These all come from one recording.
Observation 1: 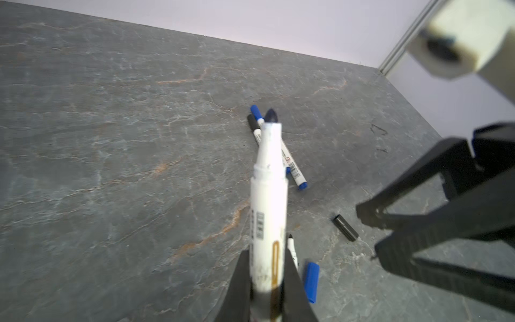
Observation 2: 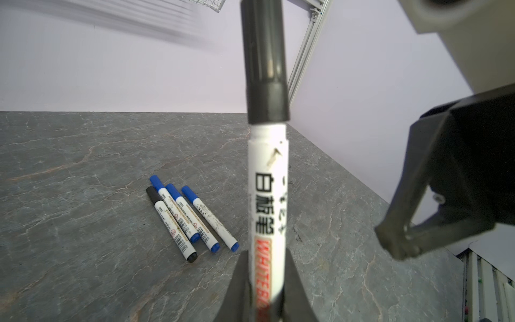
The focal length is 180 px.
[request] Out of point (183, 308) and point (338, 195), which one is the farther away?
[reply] Point (338, 195)
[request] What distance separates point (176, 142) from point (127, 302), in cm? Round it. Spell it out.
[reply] Thirty centimetres
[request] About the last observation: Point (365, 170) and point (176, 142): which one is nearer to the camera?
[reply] Point (176, 142)
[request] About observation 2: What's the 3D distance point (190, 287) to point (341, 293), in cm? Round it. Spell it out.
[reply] Twenty-two centimetres
